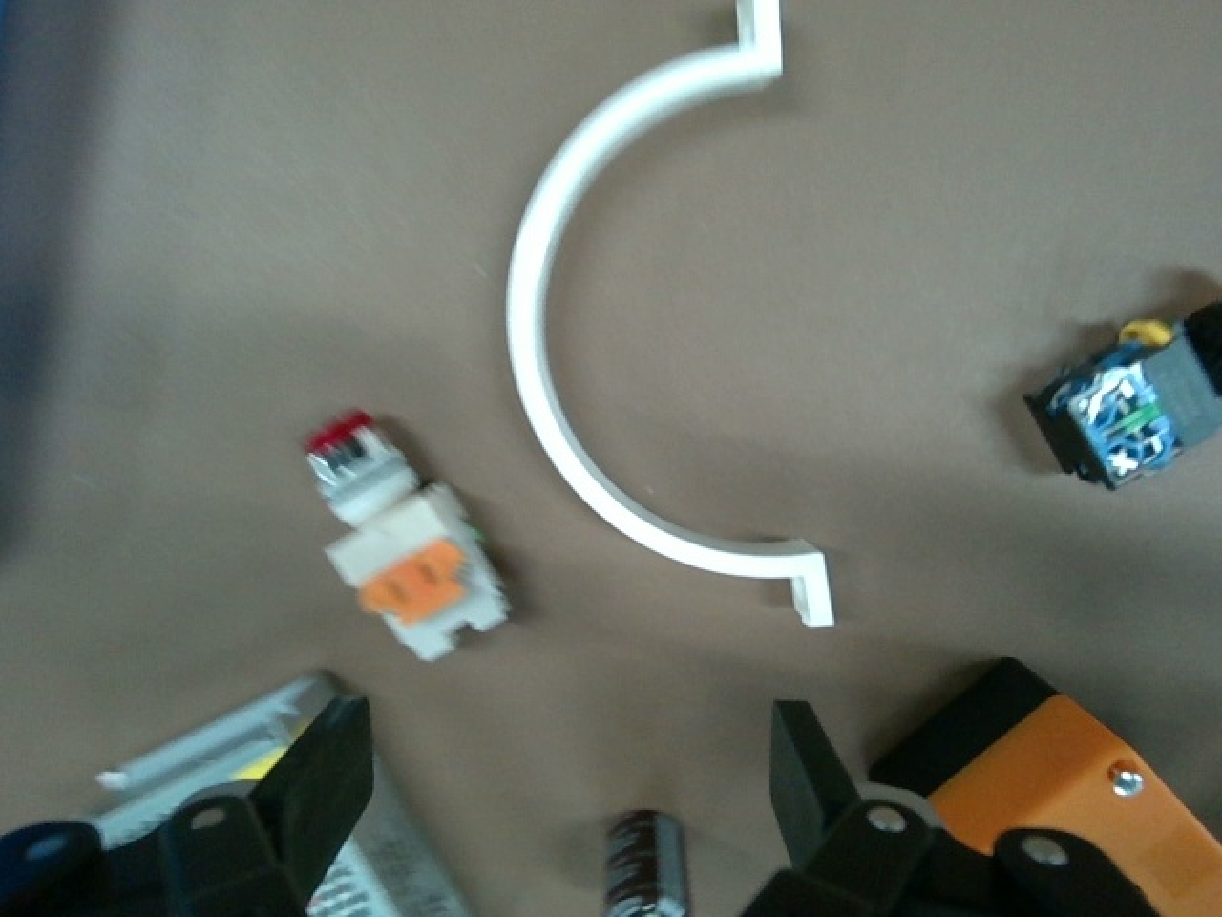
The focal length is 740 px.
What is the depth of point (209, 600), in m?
0.265
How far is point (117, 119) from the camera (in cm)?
23.9
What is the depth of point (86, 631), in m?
0.268
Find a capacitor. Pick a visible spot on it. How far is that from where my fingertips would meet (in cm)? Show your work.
Where the fingertips would meet: at (570, 746), depth: about 16.4 cm
Capacitor: at (648, 868), depth: about 24.4 cm
Forward = object depth - fingertip depth = 24.4 - 16.4 = 8.0 cm
Right of the fingertips: about 2.1 cm
Down from the fingertips: about 7.1 cm
Total distance = sqrt(forward^2 + right^2 + down^2) = sqrt(8.0^2 + 2.1^2 + 7.1^2) = 10.9 cm
